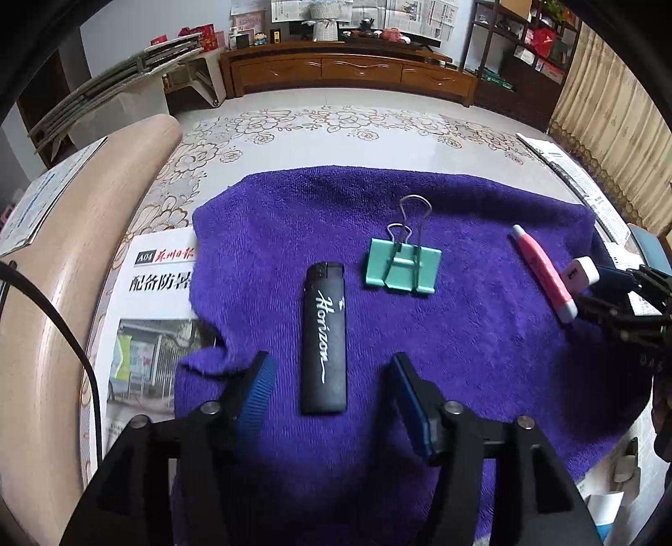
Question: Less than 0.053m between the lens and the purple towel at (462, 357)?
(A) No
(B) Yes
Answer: (A)

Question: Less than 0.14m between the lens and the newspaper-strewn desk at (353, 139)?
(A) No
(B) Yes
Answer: (A)

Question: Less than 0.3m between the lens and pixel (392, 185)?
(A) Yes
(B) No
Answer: (A)

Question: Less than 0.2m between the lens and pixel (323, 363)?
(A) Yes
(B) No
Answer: (A)

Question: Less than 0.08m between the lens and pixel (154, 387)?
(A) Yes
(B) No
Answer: (B)

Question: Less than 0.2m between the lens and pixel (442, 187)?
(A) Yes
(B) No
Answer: (A)

